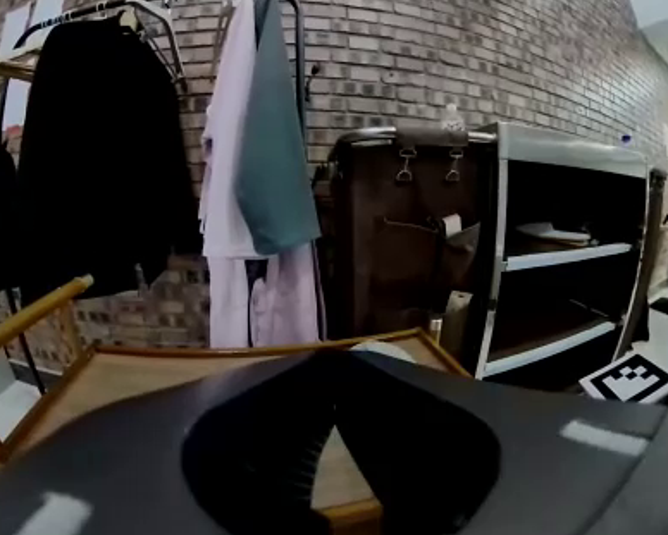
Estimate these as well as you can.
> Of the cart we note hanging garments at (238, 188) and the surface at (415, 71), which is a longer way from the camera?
the surface at (415, 71)
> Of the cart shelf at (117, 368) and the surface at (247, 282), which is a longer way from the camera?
the surface at (247, 282)
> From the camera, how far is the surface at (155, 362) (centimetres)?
39.2 cm
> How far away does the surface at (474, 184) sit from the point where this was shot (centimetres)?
49.6 cm
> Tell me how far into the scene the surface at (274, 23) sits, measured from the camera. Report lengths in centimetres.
32.6 cm
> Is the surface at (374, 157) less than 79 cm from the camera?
yes
